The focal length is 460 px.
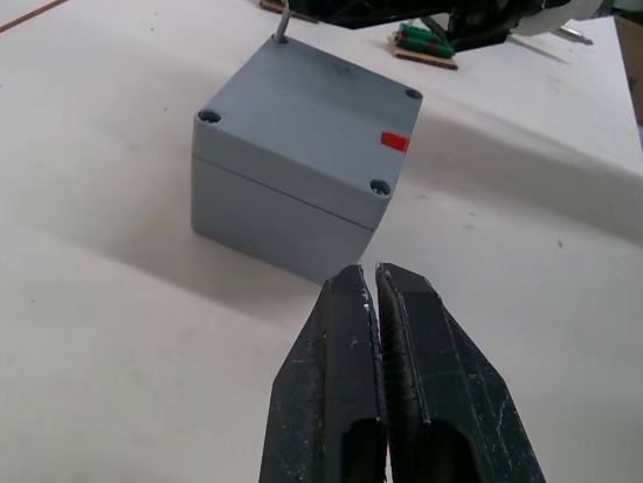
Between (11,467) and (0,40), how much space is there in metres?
0.206

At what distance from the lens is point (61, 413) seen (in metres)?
0.136

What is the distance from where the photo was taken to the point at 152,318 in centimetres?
16.2

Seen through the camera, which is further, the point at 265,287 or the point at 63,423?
the point at 265,287

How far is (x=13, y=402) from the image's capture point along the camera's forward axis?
134mm

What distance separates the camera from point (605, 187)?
29.9cm

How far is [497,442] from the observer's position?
58 mm

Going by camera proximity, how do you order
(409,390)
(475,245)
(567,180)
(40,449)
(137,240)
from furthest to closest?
(567,180), (475,245), (137,240), (40,449), (409,390)

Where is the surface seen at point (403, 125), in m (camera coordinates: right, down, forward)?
(0.032, -0.046, 0.180)

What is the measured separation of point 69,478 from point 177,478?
0.029 m

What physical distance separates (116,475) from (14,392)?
40 millimetres

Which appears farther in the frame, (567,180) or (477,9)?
(567,180)

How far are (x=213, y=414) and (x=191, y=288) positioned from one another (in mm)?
48

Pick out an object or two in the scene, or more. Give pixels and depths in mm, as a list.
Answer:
- small metal screw [284,25]: 193 mm
- lid [303,108]: 170 mm

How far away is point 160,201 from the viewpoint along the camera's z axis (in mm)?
194

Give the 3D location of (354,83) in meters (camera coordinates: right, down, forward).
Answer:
(0.014, -0.065, 0.189)

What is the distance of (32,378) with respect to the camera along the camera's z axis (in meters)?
0.139

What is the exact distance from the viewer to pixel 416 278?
0.278ft
